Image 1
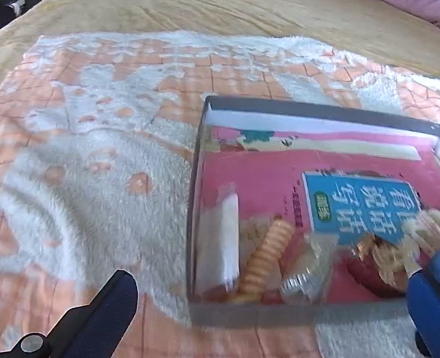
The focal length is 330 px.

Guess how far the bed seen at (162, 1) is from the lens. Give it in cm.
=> Depth: 77.6 cm.
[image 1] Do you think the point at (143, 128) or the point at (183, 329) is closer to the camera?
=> Going with the point at (183, 329).
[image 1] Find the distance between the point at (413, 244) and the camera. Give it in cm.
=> Depth: 21.2 cm.
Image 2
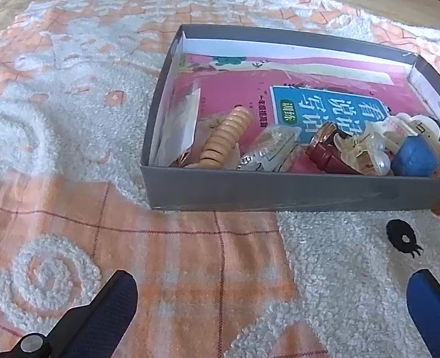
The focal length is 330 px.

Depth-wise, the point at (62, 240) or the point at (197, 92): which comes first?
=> The point at (62, 240) is in front.
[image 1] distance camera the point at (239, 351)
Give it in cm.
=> The depth is 19.0 cm.
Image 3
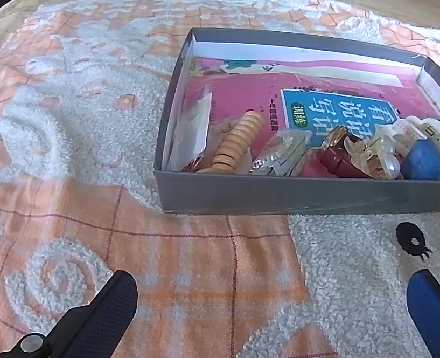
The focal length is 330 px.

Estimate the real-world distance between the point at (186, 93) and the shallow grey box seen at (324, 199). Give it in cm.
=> Estimated: 17.6 cm.
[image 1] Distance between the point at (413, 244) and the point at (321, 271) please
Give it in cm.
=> 7.7 cm or so.
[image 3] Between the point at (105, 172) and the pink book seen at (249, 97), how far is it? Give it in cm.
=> About 15.1 cm apart.
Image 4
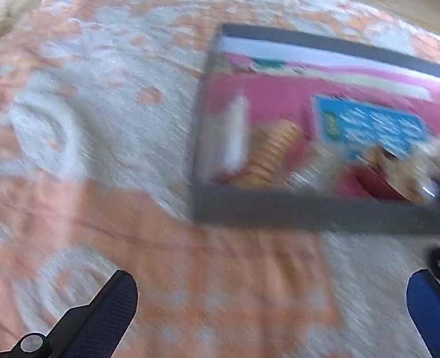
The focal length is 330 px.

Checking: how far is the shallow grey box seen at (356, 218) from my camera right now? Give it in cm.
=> Looks like 19.1 cm.
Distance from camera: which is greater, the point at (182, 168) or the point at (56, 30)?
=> The point at (56, 30) is the more distant one.
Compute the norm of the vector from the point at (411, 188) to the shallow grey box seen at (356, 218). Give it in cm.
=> About 4.9 cm apart.
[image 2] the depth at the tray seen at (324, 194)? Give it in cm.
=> 20.6 cm, roughly.
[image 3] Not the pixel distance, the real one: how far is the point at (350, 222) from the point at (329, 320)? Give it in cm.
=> Looks like 7.7 cm.
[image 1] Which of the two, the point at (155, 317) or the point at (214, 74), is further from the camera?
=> The point at (214, 74).
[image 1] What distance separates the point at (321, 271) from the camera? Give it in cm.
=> It's about 20.9 cm away.
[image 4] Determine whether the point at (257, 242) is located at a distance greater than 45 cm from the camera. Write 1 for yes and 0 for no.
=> 0
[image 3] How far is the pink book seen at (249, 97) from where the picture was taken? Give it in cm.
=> Roughly 30.9 cm.
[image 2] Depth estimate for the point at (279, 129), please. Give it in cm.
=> The depth is 23.5 cm.
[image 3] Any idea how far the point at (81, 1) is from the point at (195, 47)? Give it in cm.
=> About 38.0 cm apart.
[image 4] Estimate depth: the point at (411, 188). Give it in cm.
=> Looks like 19.8 cm.
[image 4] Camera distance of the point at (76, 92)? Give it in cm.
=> Around 29.5 cm.
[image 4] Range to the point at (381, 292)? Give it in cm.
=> Looks like 17.5 cm.
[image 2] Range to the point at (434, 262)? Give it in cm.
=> 18.7 cm, roughly.
